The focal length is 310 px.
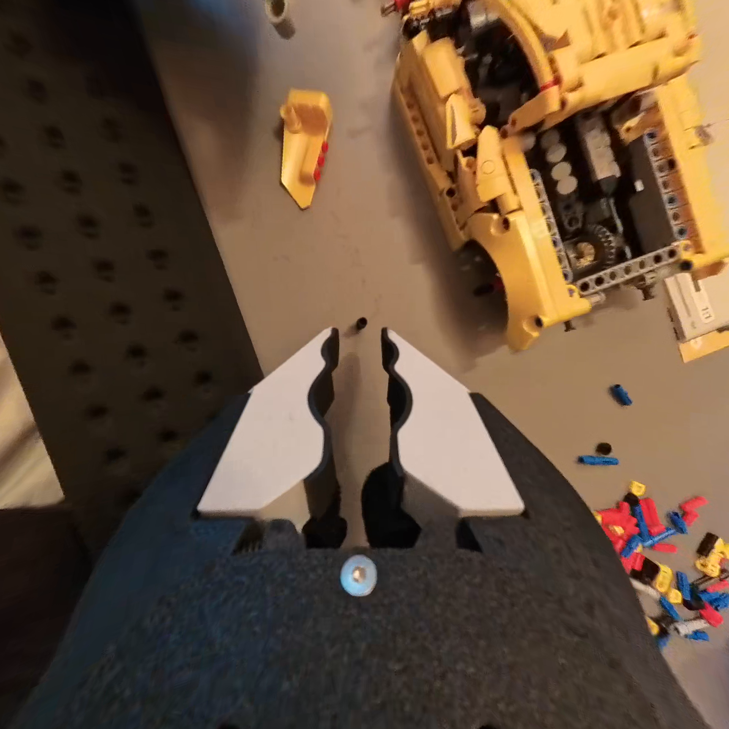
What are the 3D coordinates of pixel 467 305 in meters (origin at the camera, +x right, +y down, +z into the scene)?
(0.063, -0.036, 0.186)

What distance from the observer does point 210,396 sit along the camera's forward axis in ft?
0.504

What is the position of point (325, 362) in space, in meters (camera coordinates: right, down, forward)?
(-0.014, -0.001, 0.108)

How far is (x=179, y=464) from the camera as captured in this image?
0.238 feet

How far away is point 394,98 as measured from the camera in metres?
0.178

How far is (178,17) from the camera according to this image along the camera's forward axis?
0.167 meters

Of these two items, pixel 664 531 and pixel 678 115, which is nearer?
pixel 678 115

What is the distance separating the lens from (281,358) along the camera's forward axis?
177 millimetres

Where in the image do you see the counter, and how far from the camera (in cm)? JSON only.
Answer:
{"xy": [355, 256], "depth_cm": 17.9}

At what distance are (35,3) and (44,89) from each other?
0.039 metres

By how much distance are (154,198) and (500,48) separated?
0.598 ft

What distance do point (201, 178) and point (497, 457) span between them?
200 millimetres

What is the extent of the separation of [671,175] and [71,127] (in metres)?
0.286

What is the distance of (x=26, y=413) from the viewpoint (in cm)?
16.5

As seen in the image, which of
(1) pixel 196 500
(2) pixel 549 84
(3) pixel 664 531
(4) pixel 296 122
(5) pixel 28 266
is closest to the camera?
(1) pixel 196 500

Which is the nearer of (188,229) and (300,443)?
(300,443)

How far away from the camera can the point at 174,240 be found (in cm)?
15.3

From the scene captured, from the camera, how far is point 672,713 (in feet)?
0.131
